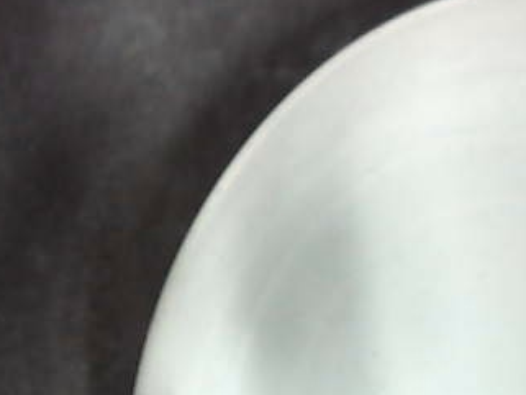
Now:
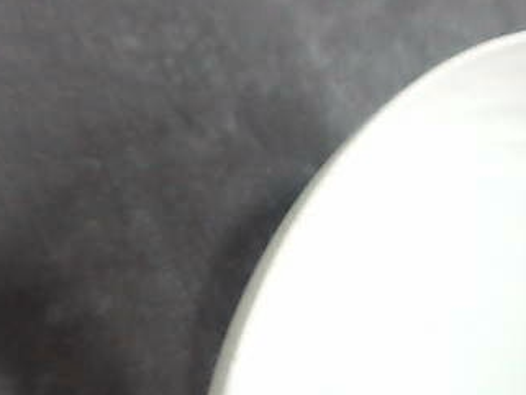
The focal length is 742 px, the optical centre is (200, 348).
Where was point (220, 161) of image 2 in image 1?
out of view
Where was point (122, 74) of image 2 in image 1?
out of view
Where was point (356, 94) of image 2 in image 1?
out of view
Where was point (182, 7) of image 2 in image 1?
out of view
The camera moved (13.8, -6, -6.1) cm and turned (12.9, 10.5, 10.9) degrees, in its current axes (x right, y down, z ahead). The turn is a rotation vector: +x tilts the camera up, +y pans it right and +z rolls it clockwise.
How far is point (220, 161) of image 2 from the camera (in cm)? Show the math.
In image 1: out of view, so can't triangulate
Estimated depth ≈ 34.5 cm
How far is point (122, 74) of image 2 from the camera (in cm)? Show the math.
In image 1: out of view, so can't triangulate
Estimated depth ≈ 33.4 cm
